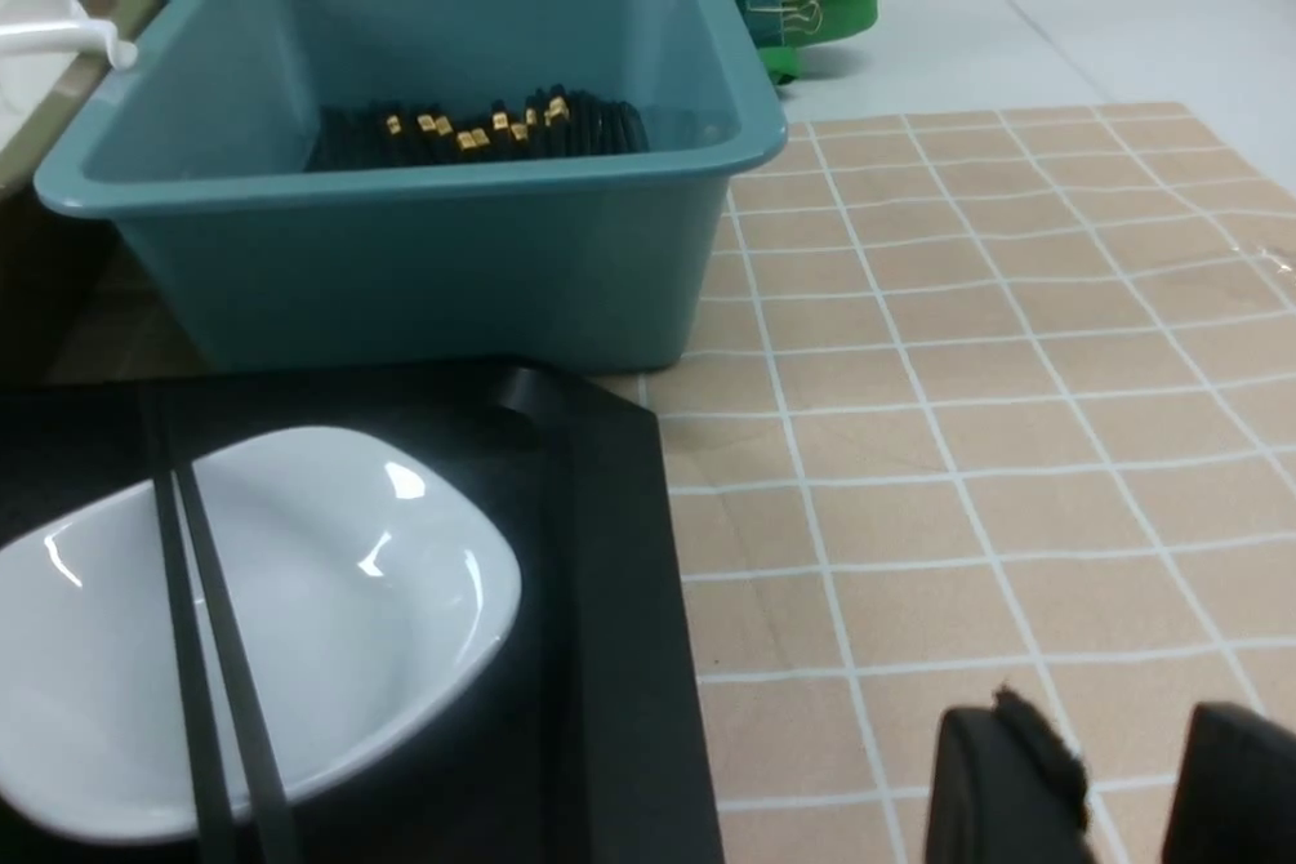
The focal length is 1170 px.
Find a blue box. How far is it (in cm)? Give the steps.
Position in the image: (396, 270)
Opposite edges: (38, 186), (726, 186)
Span in pixels = 726 - 38 = 688 px
Physical span ≈ 20.9 cm
Distance from the camera = focal length * physical span / span in pixels = 1170 * 20.9 / 688 = 35.5 cm
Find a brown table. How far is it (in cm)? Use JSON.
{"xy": [1040, 388], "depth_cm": 42.5}
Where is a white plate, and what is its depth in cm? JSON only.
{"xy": [357, 605], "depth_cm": 33.0}
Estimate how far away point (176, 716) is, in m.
0.30
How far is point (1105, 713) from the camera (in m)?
0.31
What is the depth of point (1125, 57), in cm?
68.8
